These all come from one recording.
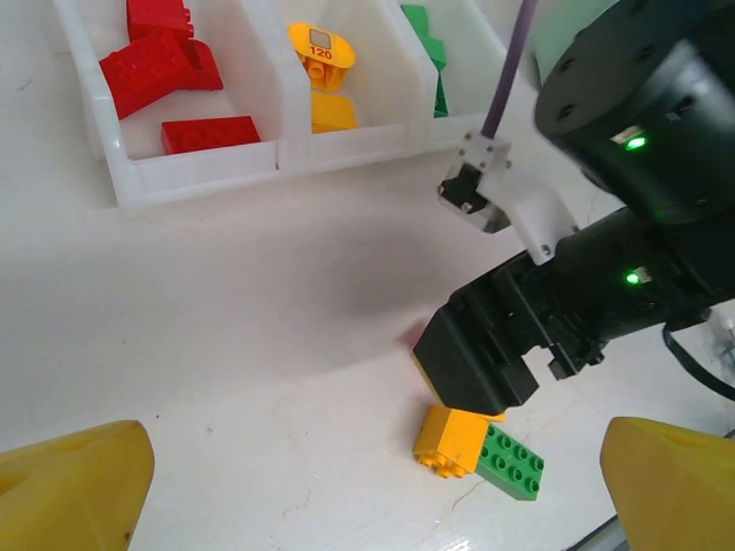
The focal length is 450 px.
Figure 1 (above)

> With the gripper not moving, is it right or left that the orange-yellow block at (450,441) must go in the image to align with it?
left
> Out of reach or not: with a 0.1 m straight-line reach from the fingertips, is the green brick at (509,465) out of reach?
yes
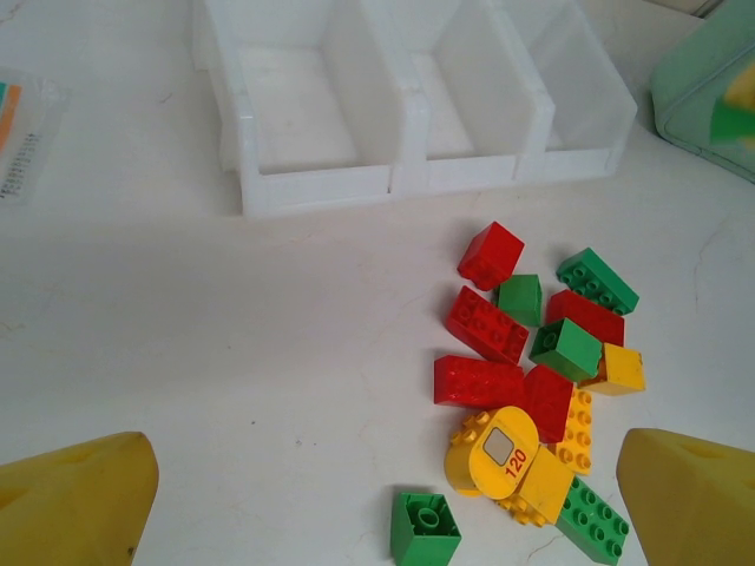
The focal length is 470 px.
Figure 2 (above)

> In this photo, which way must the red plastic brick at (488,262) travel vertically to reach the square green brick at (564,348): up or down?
down
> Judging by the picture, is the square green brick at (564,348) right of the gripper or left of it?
right
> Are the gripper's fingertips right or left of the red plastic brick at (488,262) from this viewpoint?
left
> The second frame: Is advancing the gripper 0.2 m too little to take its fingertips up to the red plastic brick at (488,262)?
yes
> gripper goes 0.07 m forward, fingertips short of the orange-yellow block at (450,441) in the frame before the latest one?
yes
